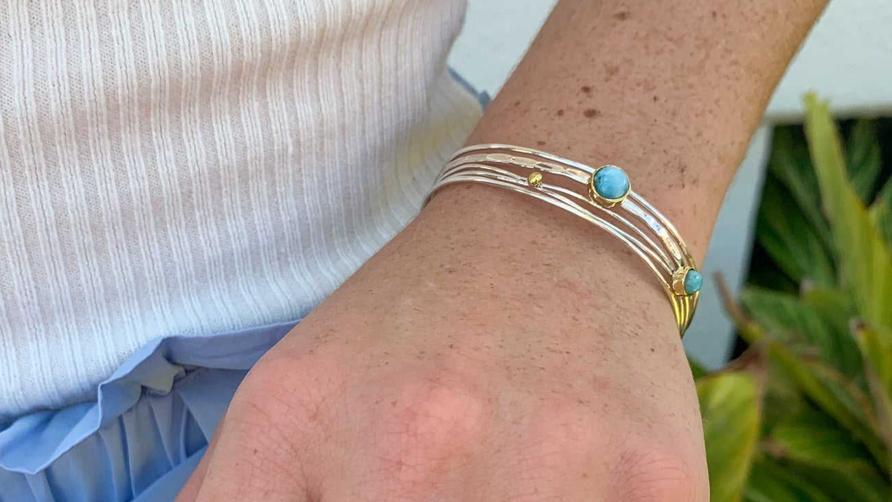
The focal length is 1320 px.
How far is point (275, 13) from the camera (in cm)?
28.2
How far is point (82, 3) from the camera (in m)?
0.270
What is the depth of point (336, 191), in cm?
31.9
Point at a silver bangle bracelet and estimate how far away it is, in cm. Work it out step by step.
Pixel: (588, 204)
Edges: (459, 149), (701, 275)
Apparent span = √((701 − 459)² + (275 − 149)²) = 273 px
Real span ≈ 5.7 cm
Distance = focal length × real span / apparent span = 1320 × 5.7 / 273 = 27.6 cm
